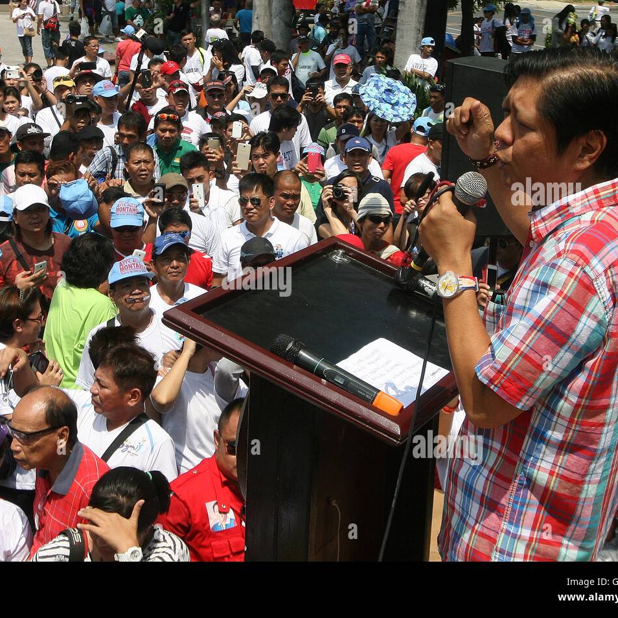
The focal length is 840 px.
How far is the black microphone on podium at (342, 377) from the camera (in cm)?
183.0
